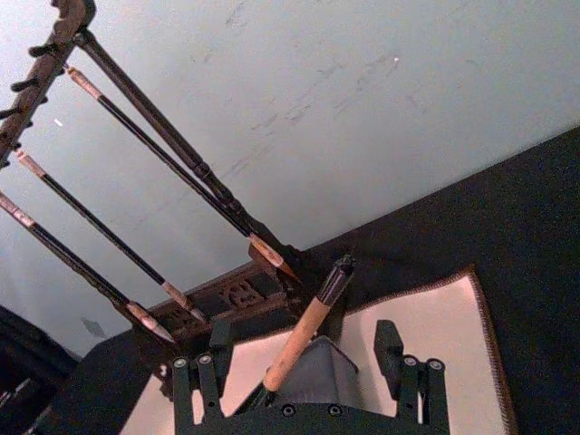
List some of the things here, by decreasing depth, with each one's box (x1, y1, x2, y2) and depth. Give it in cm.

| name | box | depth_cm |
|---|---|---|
| calligraphy brush | [0, 191, 175, 343] | 42.6 |
| dark wooden brush stand | [133, 246, 325, 398] | 37.1 |
| white mat | [121, 272, 517, 435] | 27.5 |
| gray container | [275, 336, 362, 408] | 26.2 |
| calligraphy brush | [235, 255, 355, 415] | 23.1 |

